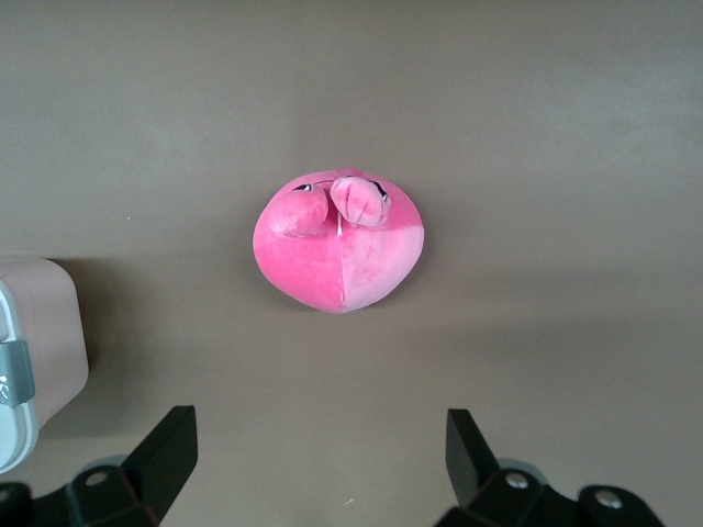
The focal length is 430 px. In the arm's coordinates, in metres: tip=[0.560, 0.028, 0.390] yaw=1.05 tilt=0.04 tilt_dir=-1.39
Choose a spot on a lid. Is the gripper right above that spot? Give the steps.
Lid: pixel (18, 417)
Going straight down, the gripper lands at: (349, 287)
Gap right in the image: about -0.338 m
Gap up in the image: about -0.129 m
Image right, in the arm's axes = (cos(yaw), sin(yaw)) = (cos(1.05), sin(1.05)) = (0.498, 0.867)
Image up, in the arm's axes = (-sin(yaw), cos(yaw)) = (-0.867, 0.498)
Move = gap right * image right + gap up * image up = -0.338 * (0.498, 0.867) + (-0.129) * (-0.867, 0.498) = (-0.056, -0.357) m
Goal = tip + move = (0.560, 0.028) + (-0.056, -0.357) = (0.504, -0.329) m
Length of the move = sqrt((-0.056)^2 + (-0.357)^2) = 0.361 m
Lined up (within 0.02 m)? 0.361 >= 0.02, so no
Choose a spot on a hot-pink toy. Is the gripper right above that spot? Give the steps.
Hot-pink toy: pixel (341, 233)
Going straight down, the gripper lands at: (349, 287)
Gap right in the image: about -0.006 m
Gap up in the image: about 0.055 m
Image right, in the arm's axes = (cos(yaw), sin(yaw)) = (cos(1.05), sin(1.05)) = (0.498, 0.867)
Image up, in the arm's axes = (-sin(yaw), cos(yaw)) = (-0.867, 0.498)
Move = gap right * image right + gap up * image up = -0.006 * (0.498, 0.867) + 0.055 * (-0.867, 0.498) = (-0.051, 0.022) m
Goal = tip + move = (0.560, 0.028) + (-0.051, 0.022) = (0.509, 0.050) m
Length of the move = sqrt((-0.051)^2 + 0.022^2) = 0.056 m
Lined up (within 0.02 m)? 0.056 >= 0.02, so no
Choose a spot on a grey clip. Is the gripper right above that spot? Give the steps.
Grey clip: pixel (18, 390)
Going straight down, the gripper lands at: (349, 287)
Gap right in the image: about -0.328 m
Gap up in the image: about -0.097 m
Image right, in the arm's axes = (cos(yaw), sin(yaw)) = (cos(1.05), sin(1.05)) = (0.498, 0.867)
Image up, in the arm's axes = (-sin(yaw), cos(yaw)) = (-0.867, 0.498)
Move = gap right * image right + gap up * image up = -0.328 * (0.498, 0.867) + (-0.097) * (-0.867, 0.498) = (-0.079, -0.333) m
Goal = tip + move = (0.560, 0.028) + (-0.079, -0.333) = (0.481, -0.305) m
Length of the move = sqrt((-0.079)^2 + (-0.333)^2) = 0.342 m
Lined up (within 0.02 m)? 0.342 >= 0.02, so no
